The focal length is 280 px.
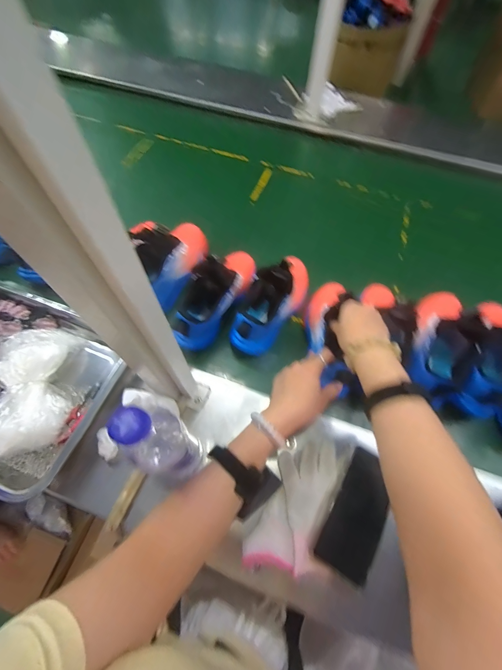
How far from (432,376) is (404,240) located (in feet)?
1.27

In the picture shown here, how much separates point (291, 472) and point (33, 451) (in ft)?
1.22

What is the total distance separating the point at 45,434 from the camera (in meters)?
0.39

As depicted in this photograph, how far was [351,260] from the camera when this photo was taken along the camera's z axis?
715mm

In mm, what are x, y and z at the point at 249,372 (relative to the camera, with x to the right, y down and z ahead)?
(-3, 70, 530)

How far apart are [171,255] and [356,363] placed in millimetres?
361

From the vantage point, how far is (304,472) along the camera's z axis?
15.95 inches

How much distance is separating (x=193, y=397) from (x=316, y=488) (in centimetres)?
22.3

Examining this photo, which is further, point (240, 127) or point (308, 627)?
point (240, 127)

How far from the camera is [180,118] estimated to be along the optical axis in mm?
866

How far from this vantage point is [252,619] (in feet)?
1.32

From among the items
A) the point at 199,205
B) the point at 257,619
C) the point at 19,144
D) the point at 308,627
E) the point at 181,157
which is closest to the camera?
the point at 19,144

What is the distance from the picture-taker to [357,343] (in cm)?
35.4

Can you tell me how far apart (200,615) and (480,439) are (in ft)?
1.72

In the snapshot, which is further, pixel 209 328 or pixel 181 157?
pixel 181 157

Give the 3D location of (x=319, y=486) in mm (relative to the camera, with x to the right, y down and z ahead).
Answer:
(95, 210, 396)

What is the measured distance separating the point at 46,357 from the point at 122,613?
0.33 meters

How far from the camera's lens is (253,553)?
1.147 feet

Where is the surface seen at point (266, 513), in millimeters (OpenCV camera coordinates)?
(21, 238, 381)

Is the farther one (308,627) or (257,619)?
(308,627)

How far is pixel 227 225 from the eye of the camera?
3.263 feet

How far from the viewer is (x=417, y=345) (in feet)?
1.53

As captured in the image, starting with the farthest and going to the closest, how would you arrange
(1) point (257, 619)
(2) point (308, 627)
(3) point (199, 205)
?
(3) point (199, 205) → (2) point (308, 627) → (1) point (257, 619)
